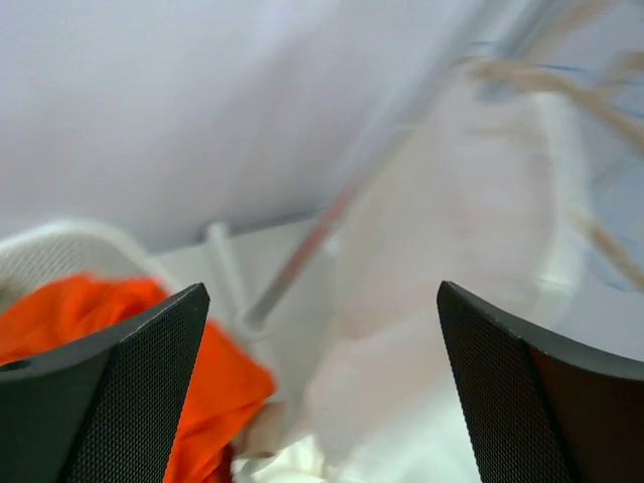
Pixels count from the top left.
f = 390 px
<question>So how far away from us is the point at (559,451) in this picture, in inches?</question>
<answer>Somewhere near 3 inches.</answer>
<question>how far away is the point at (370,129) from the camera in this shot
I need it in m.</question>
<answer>Depth: 0.67 meters.</answer>
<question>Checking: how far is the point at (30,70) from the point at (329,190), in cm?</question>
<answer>Close to 51 centimeters.</answer>
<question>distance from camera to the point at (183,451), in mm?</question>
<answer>Approximately 328 millimeters.</answer>
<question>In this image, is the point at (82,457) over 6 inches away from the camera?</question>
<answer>No</answer>
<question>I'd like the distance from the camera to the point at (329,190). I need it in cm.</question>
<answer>Close to 77 centimeters.</answer>
